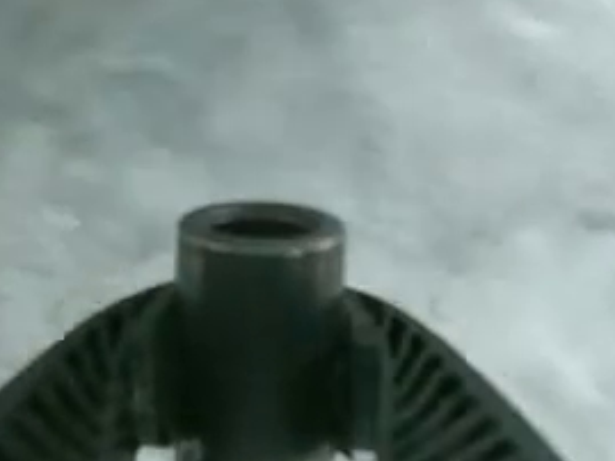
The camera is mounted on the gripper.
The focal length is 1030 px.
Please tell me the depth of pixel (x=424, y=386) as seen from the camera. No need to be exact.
I'd say 11 centimetres.

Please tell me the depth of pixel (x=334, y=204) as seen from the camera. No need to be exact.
I'd say 20 centimetres.

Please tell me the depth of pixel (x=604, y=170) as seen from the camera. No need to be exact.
I'd say 21 centimetres.

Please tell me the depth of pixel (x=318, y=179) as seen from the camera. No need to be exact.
I'd say 20 centimetres.

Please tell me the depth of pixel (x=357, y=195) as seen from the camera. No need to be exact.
I'd say 20 centimetres.

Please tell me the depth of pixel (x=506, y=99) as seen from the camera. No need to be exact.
I'd say 21 centimetres.

